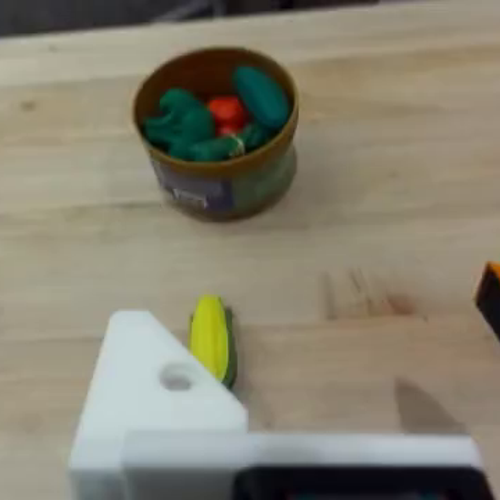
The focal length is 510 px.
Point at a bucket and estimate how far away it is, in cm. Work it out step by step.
Location: (225, 189)
Endpoints: (215, 47), (215, 218)
Apparent size = 218 − 47 = 171 px
Real size ≈ 15.4 cm
Depth = focal length × real size ÷ apparent size = 510 × 15.4 ÷ 171 = 45.9 cm
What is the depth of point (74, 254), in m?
0.477
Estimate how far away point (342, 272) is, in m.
0.445
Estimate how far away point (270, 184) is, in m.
0.442
